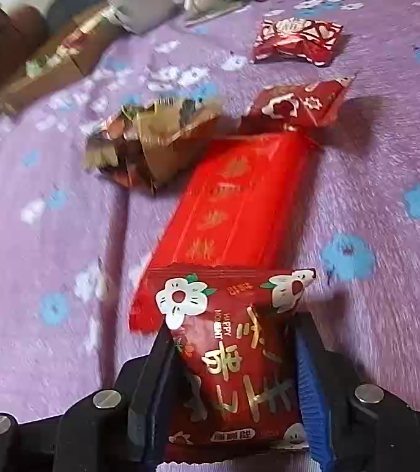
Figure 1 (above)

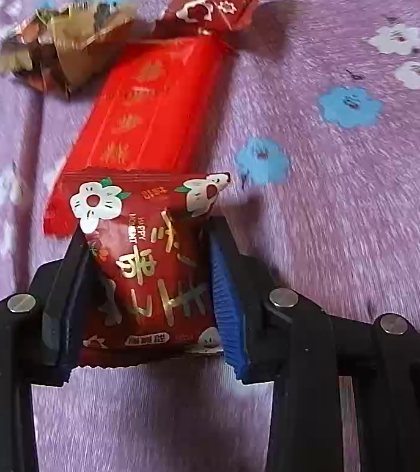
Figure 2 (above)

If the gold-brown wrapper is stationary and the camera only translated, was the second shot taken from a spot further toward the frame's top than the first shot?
no

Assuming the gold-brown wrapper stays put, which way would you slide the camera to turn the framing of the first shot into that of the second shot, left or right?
right

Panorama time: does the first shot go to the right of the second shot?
no

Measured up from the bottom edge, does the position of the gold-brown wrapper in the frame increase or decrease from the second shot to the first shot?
decrease

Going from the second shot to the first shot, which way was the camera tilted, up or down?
up

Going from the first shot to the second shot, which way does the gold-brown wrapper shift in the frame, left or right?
left

